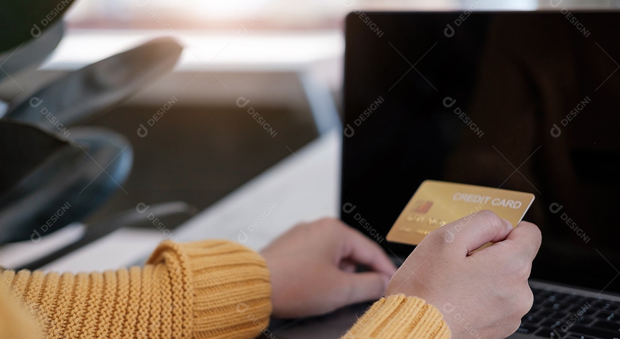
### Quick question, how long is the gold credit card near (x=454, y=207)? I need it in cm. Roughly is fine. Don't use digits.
nine centimetres

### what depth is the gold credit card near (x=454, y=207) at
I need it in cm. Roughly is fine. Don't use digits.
fifty-three centimetres

